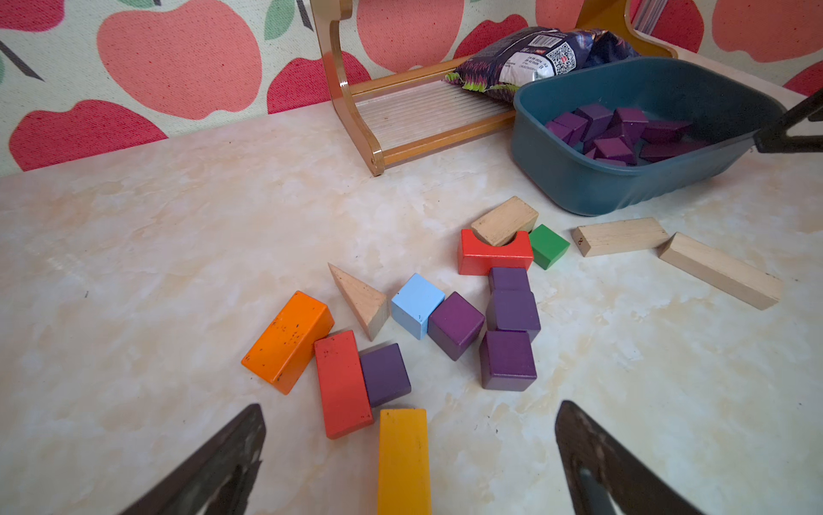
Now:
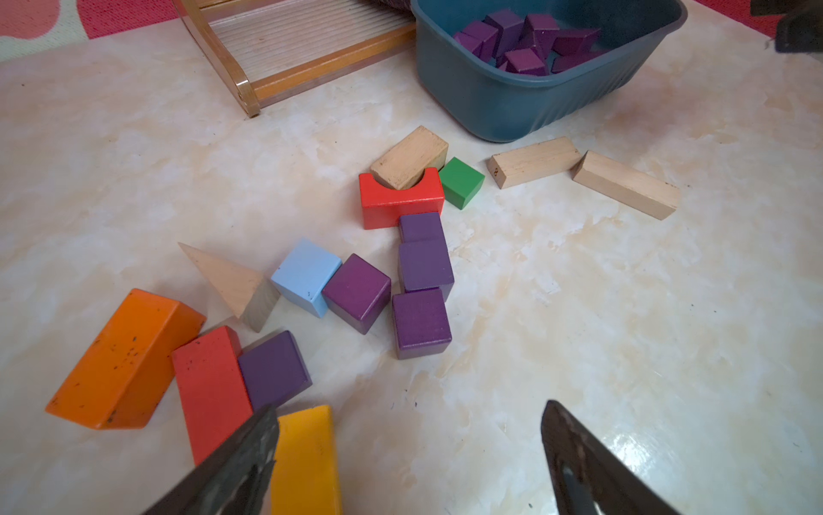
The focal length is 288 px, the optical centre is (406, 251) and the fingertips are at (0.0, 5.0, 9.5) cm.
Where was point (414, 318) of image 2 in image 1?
[504, 353]
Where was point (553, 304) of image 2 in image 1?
[634, 371]
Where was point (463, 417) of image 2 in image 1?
[540, 454]
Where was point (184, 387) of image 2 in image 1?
[321, 369]
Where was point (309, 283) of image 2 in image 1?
[420, 309]
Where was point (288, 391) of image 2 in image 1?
[395, 392]
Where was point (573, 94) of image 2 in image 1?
[661, 181]
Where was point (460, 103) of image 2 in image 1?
[549, 179]
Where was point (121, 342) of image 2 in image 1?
[289, 326]
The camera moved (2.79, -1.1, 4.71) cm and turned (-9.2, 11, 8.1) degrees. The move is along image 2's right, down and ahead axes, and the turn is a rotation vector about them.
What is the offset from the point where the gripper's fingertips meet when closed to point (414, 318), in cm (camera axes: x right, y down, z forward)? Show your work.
In image 1: (504, 353)
Lens distortion: small
Without the rotation = (504, 353) rotated by (9.2, -11, -8.1) degrees = (452, 290)
Disparity in x = 452 - 414 = 38 px
Pixels from centre = 452 - 406 = 46 px
Depth = (focal length · move right - pixels from centre · move ahead) / disparity = (288 · 2.79 - 46 · 4.71) / 38 = (803.52 - 216.66) / 38 = 586.86 / 38 = 15.4 cm
Right of the camera ≈ 0.5 cm
Down from the camera ≈ 3.3 cm
Offset = (right, down, depth) - fingertips = (0.5, 3.3, 15.4) - (0.0, 5.0, 9.5) = (0.5, -1.7, 5.9) cm
Would the fingertips close on that exact spot? no
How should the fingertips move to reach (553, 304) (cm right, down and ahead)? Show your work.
In image 1: (634, 371)
Lens distortion: small, but non-square pixels can throw off triangulation
Depth ≈ 19.8 cm
Right of the camera ≈ 10.1 cm
Down from the camera ≈ 3.4 cm
Offset = (right, down, depth) - fingertips = (10.1, 3.4, 19.8) - (0.0, 5.0, 9.5) = (10.1, -1.6, 10.3) cm
Would the fingertips close on that exact spot? no
